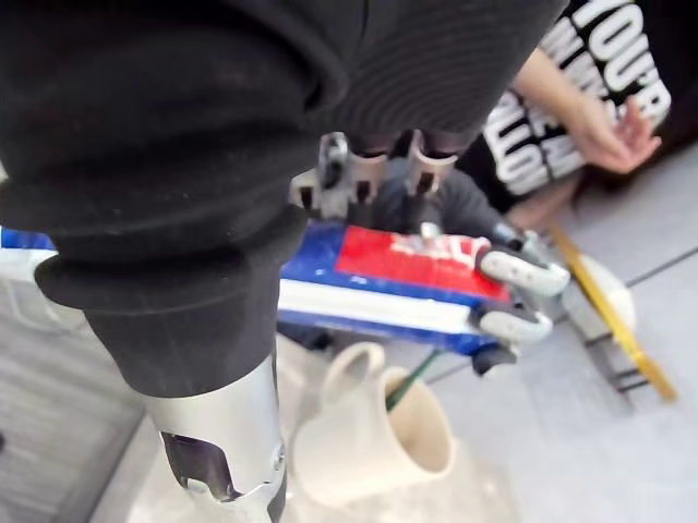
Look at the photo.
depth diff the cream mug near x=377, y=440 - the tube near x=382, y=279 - 11.6 cm.
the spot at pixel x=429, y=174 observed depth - 16.4 cm.
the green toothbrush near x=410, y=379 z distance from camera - 32.4 cm.
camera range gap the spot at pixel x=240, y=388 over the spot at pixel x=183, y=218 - 3.0 cm.
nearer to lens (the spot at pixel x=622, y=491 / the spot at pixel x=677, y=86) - The spot at pixel x=622, y=491.
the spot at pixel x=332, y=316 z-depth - 15.9 cm.
